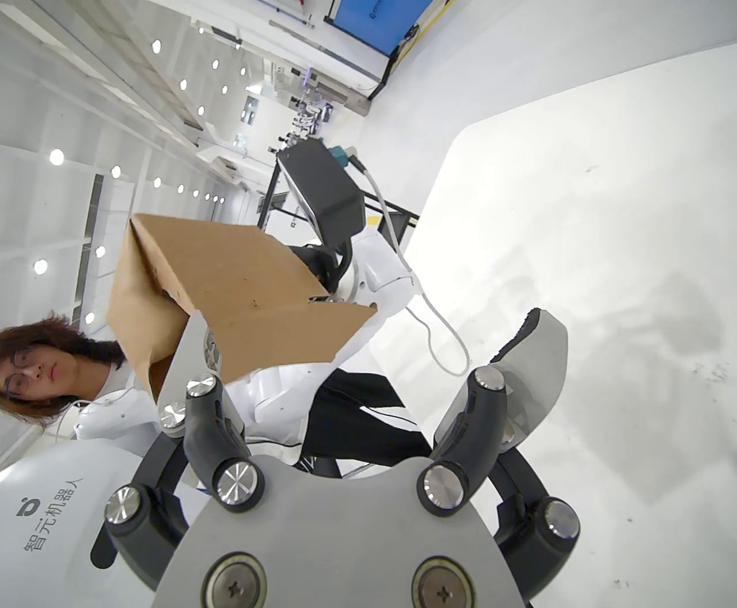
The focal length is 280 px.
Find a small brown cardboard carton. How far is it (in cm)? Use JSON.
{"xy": [251, 290], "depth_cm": 16.8}
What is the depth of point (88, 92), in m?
3.017
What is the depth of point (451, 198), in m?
0.620
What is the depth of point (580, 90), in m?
0.361
